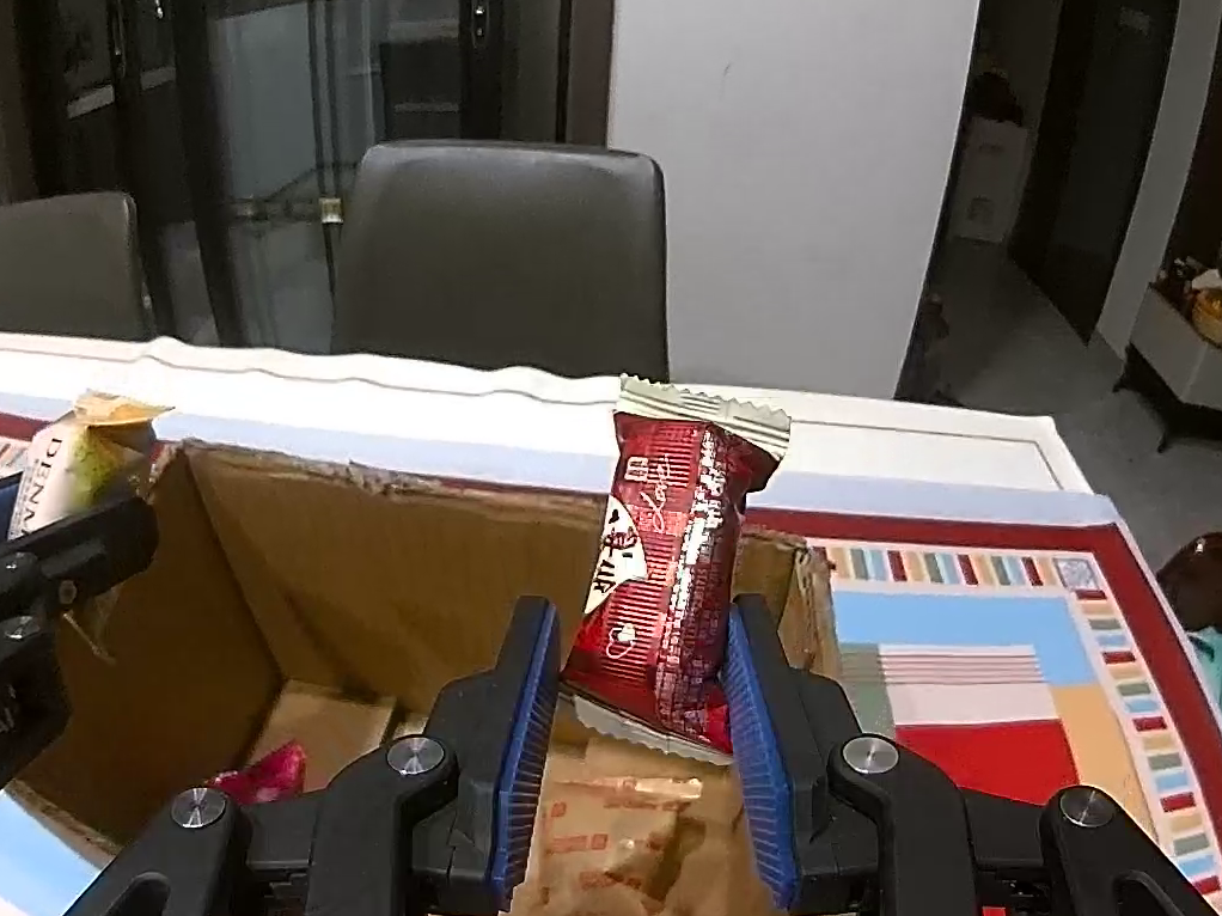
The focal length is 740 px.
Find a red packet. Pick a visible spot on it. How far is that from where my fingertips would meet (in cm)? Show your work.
Where the fingertips would meet: at (645, 620), depth ≈ 12.9 cm
Red packet: at (671, 575), depth ≈ 11.3 cm
Forward = object depth - fingertip depth = 11.3 - 12.9 = -1.6 cm
Right of the fingertips ≈ 0.4 cm
Down from the fingertips ≈ -1.2 cm
Total distance = sqrt(forward^2 + right^2 + down^2) = sqrt((-1.6)^2 + 0.4^2 + (-1.2)^2) = 2.0 cm
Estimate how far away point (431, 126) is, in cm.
131.9
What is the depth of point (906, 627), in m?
0.392
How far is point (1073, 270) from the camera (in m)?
2.591
